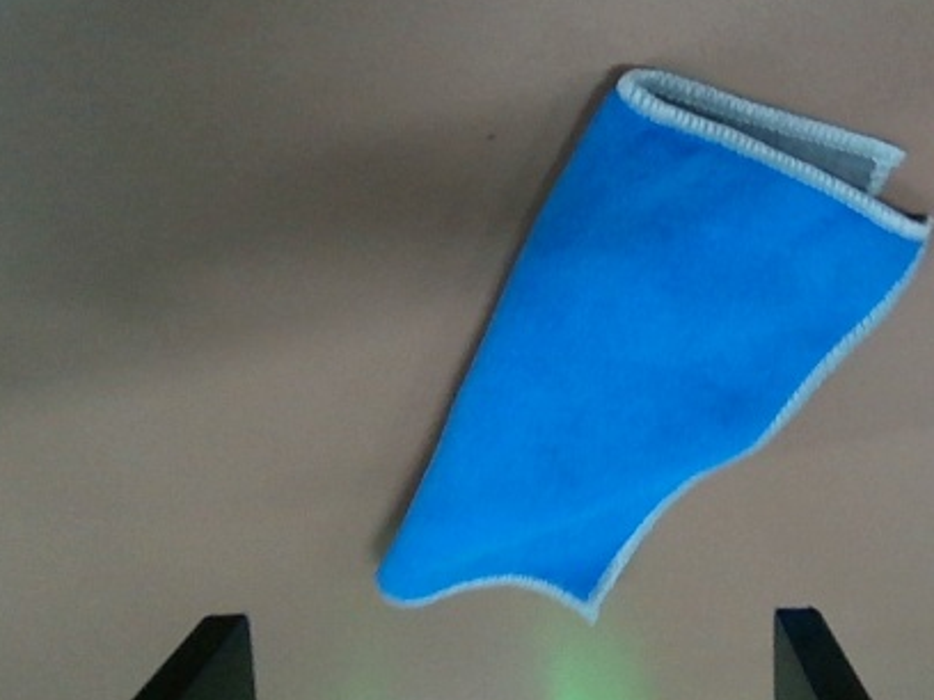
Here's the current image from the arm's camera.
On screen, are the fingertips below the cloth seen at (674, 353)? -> Yes
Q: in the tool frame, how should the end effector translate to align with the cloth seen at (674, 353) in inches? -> Right: 1.8 in, up: 1.0 in
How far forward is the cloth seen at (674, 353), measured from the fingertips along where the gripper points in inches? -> 5.8 in
